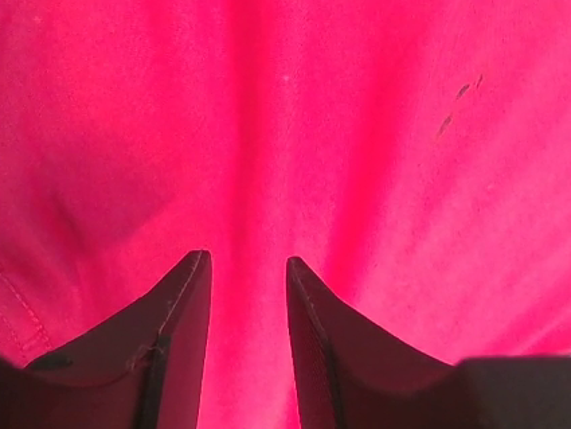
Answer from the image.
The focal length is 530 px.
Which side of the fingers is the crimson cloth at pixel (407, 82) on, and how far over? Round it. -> 0.06 metres to the right
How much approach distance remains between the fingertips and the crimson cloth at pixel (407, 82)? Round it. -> about 0.07 metres
